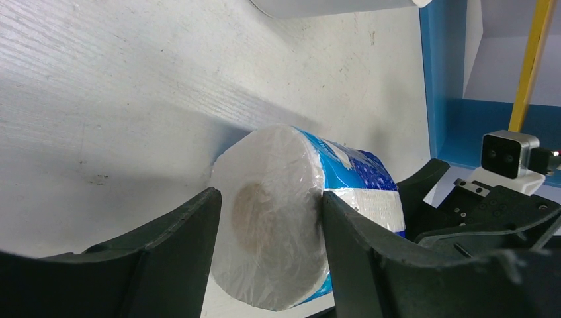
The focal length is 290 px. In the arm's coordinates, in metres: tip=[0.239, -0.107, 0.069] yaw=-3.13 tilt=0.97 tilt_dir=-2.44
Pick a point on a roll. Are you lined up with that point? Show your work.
Roll: at (275, 171)
Where the gripper would land if it went straight down: (269, 195)
Error right in the picture ≈ 0.003 m
Error up in the picture ≈ 0.012 m
Picture right, in the arm's axes = (cos(yaw), sin(yaw)) = (cos(-3.13), sin(-3.13)) = (-1.000, -0.012)
Picture up, in the arm's axes = (-sin(yaw), cos(yaw)) = (0.012, -1.000)
Move = error right × picture right + error up × picture up = 0.003 × (-1.000, -0.012) + 0.012 × (0.012, -1.000) = (-0.003, -0.012) m
New position = tip + move = (0.239, -0.107) + (-0.003, -0.012) = (0.236, -0.119) m
Length of the move = √((-0.003)² + (-0.012)²) = 0.012 m
Lined up (within 0.02 m)? 0.012 < 0.02, so yes
